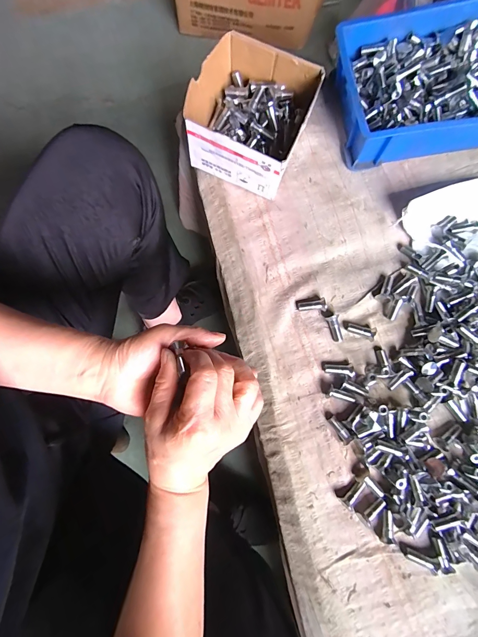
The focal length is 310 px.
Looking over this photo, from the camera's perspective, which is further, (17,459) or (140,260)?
(140,260)

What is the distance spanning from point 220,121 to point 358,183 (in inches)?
8.35

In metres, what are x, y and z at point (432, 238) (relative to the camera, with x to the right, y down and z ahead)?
(0.276, -0.114, 0.448)

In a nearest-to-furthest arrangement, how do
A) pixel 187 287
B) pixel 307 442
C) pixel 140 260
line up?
1. pixel 307 442
2. pixel 140 260
3. pixel 187 287

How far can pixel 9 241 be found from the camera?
1.118ft

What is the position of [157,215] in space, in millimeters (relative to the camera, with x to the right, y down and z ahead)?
(-105, -133, 404)

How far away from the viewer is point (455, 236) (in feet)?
1.460

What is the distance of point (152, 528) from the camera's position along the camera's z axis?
239 mm

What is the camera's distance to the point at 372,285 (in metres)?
0.429

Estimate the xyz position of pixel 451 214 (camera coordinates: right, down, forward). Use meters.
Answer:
(0.303, -0.149, 0.449)

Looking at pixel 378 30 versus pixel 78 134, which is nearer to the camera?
pixel 78 134

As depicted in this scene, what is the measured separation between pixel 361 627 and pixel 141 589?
0.285 meters

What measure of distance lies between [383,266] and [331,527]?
1.113ft

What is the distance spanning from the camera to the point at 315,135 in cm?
47.1

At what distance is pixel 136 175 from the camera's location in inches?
13.87

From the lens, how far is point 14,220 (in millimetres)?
340

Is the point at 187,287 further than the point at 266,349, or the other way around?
the point at 187,287

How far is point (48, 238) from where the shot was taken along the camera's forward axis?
34.4 centimetres

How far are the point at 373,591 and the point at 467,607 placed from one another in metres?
0.114

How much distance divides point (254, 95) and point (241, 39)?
0.201 feet

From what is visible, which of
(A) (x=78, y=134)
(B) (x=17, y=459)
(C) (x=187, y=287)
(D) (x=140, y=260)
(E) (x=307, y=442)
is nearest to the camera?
(B) (x=17, y=459)

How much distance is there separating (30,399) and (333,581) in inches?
15.62

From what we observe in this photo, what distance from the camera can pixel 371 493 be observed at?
38.4 cm
